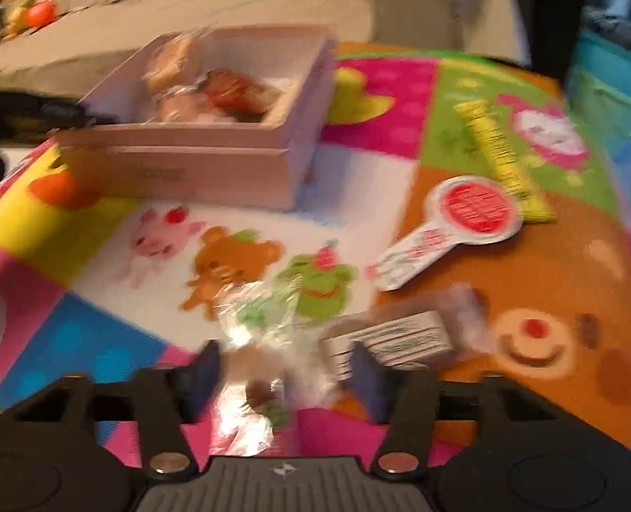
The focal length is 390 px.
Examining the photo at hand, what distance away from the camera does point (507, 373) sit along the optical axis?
18.0cm

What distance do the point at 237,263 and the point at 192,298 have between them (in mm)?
36

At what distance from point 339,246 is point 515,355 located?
0.126 m

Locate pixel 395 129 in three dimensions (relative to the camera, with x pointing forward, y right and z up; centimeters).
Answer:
(32.4, 7.1, 11.1)

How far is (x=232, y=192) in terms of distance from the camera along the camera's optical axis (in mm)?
261

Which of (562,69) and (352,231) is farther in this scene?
(562,69)

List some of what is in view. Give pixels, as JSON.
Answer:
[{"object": "clear wrapped snack", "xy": [274, 322]}]

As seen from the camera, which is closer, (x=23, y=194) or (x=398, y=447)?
(x=398, y=447)

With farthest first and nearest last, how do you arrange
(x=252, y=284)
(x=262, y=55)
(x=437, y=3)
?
(x=437, y=3)
(x=262, y=55)
(x=252, y=284)

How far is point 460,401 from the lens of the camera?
0.272 feet

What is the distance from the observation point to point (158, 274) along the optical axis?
0.780ft

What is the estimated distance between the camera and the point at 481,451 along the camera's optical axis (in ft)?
0.187

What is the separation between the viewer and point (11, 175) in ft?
1.098

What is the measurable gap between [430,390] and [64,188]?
0.352m

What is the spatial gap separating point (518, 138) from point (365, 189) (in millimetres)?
157

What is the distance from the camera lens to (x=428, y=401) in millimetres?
79

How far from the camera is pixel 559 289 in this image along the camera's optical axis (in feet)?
0.679

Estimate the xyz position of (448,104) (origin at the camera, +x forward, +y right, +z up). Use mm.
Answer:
(344, 132, 147)
